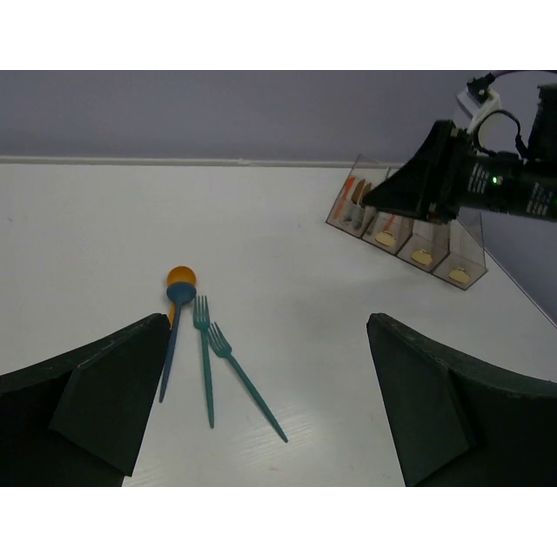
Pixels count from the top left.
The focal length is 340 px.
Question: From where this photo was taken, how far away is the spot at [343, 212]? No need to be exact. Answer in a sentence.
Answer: I'd estimate 26 inches.

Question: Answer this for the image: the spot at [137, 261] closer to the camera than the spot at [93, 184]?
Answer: yes

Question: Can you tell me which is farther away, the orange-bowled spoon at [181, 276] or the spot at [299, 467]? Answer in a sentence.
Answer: It would be the orange-bowled spoon at [181, 276].

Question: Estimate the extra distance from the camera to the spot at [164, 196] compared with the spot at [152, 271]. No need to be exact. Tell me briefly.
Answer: Looks like 4 inches.

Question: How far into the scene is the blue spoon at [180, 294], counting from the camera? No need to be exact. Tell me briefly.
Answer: Approximately 19 inches.

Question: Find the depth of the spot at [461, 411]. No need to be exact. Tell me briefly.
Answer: Maybe 3 inches.

